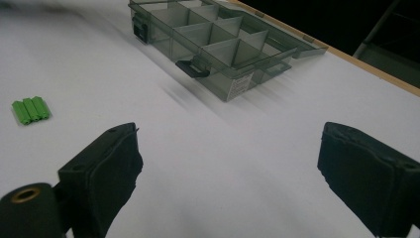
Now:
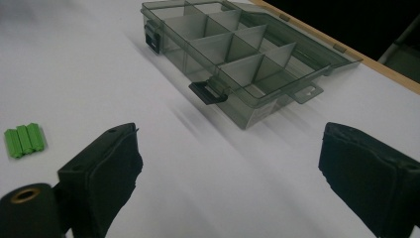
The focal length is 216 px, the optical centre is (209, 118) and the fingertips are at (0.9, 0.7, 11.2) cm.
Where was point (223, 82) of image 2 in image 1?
[205, 60]
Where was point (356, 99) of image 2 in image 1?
[322, 79]
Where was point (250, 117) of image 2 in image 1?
[229, 89]
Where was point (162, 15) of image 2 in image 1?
[149, 8]
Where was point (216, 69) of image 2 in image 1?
[199, 49]
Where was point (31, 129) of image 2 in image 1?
[36, 101]
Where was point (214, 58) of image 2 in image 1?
[197, 42]
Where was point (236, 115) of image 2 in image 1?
[218, 90]
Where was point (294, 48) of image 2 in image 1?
[267, 35]
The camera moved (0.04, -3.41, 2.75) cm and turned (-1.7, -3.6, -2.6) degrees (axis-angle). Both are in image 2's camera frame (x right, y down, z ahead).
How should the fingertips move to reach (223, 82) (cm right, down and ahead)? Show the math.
Match in image 1: (205, 60)
Lens distortion: small
With the camera's turn undone = (205, 60) rotated by (1.7, 3.6, 2.6) degrees = (221, 53)
Shift in y = 53 - 82 = -29 px
Pixels from centre = 53 - 118 = -65 px
Depth = (focal length × move down - pixels from centre × move ahead) / shift = (216 × (-3.41) - (-65) × 2.75) / (-29) = (-736.56 - (-178.75)) / (-29) = -557.81 / (-29) = 19.2 cm
Right of the camera = (x - centre x) × depth / focal length = (223 - 209) × 19.2 / 216 = 1.2 cm
Down from the camera = (y - centre y) × depth / focal length = (82 - 118) × 19.2 / 216 = -3.2 cm
From the fingertips = (right, down, depth) - fingertips = (1.2, -3.2, 19.2) - (0.9, 0.7, 11.2) = (0.3, -3.9, 8.0) cm
Is that point where the fingertips would close? no
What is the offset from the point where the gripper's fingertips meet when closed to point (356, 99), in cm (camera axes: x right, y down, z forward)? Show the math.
Match in image 1: (322, 79)
Lens distortion: small
With the camera's turn undone = (322, 79) rotated by (1.7, 3.6, 2.6) degrees = (343, 77)
Shift in y = 77 - 99 = -22 px
Pixels from centre = 77 - 118 = -41 px
Depth = (focal length × move down - pixels from centre × move ahead) / shift = (216 × (-3.41) - (-41) × 2.75) / (-22) = (-736.56 - (-112.75)) / (-22) = -623.81 / (-22) = 28.4 cm
Right of the camera = (x - centre x) × depth / focal length = (356 - 209) × 28.4 / 216 = 19.3 cm
Down from the camera = (y - centre y) × depth / focal length = (99 - 118) × 28.4 / 216 = -2.5 cm
From the fingertips = (right, down, depth) - fingertips = (19.3, -2.5, 28.4) - (0.9, 0.7, 11.2) = (18.4, -3.2, 17.2) cm
Is that point where the fingertips would close? no
